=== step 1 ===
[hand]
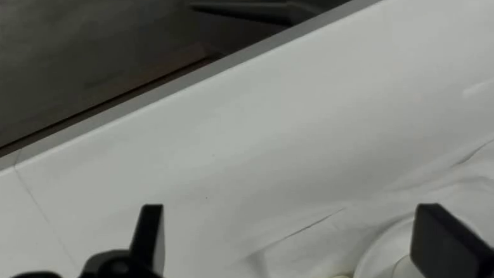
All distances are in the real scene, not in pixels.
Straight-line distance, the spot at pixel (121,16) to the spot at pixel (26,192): 82.9 centimeters.
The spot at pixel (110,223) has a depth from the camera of 31.9 centimeters.
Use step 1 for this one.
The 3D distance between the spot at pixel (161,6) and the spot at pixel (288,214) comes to 83.0 centimeters.
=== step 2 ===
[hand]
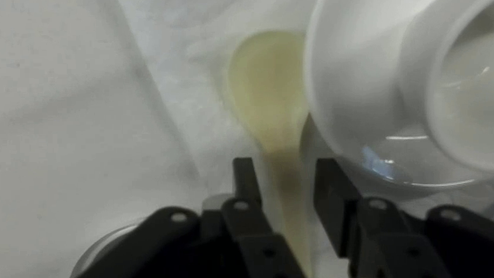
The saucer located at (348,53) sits 17.5 centimeters from the camera.
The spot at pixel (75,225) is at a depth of 20.3 centimeters.
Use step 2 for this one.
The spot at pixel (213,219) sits 12.8 centimeters from the camera.
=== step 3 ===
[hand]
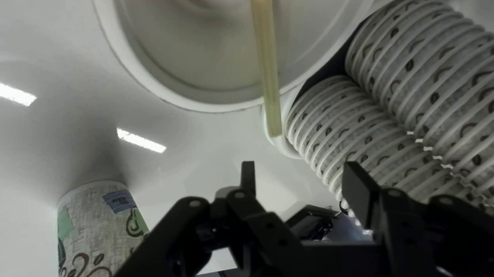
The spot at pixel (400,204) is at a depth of 10.9 centimeters.
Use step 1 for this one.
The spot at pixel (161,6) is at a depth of 106.9 centimeters.
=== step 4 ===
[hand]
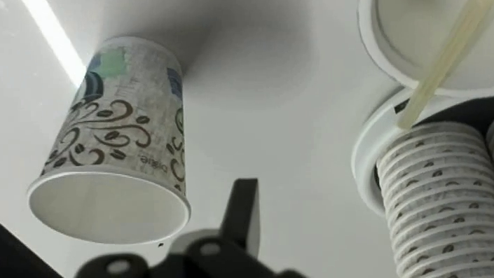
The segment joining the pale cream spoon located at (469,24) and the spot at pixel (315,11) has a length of 9.5 centimeters.
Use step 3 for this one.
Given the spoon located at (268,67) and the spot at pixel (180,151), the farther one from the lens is the spot at pixel (180,151).
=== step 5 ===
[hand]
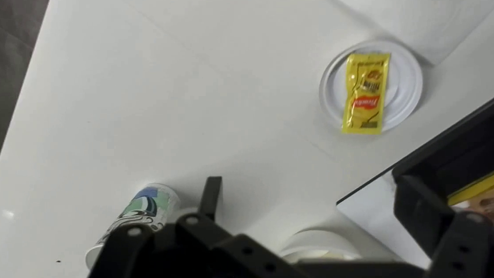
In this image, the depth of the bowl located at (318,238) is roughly 40.1 centimeters.
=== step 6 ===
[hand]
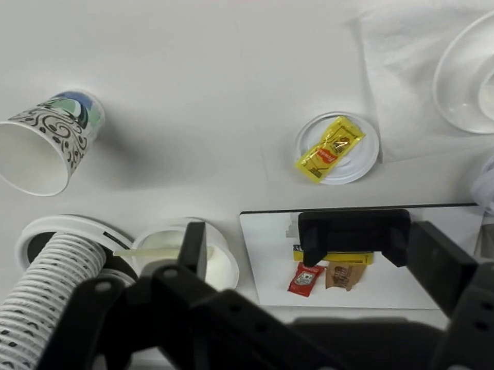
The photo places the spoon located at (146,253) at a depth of 53.1 centimeters.
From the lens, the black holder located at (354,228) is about 48.1 centimeters away.
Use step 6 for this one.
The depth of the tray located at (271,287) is 60.3 centimeters.
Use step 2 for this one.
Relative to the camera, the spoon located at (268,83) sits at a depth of 18.0 centimeters.
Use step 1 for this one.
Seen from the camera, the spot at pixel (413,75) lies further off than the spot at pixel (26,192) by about 5.2 centimeters.
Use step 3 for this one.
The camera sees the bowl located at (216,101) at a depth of 17.3 centimeters.
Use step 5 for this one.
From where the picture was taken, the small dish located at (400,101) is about 31.6 centimeters away.
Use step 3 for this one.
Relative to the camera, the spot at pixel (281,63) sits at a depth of 19.6 centimeters.
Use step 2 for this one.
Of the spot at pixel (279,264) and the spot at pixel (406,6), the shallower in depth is the spot at pixel (279,264).
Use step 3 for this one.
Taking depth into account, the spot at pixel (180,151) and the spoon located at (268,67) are 13.8 centimeters apart.
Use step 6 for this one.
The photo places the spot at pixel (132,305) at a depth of 10.8 centimeters.
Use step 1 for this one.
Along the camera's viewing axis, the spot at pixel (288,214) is 35.8 centimeters out.
